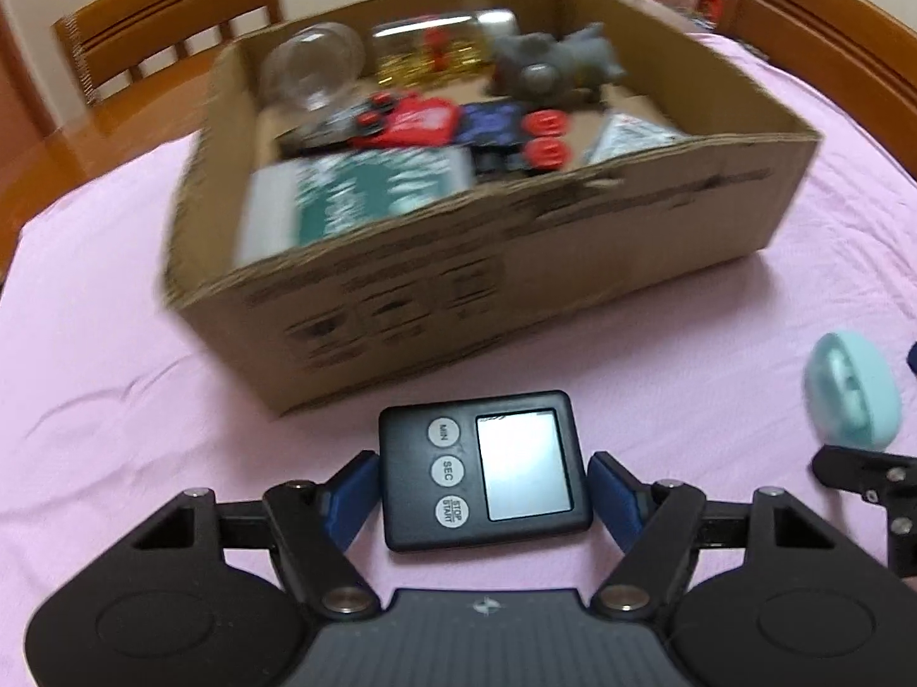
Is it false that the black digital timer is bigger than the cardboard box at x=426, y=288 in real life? Yes.
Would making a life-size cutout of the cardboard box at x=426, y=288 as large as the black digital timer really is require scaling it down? Yes.
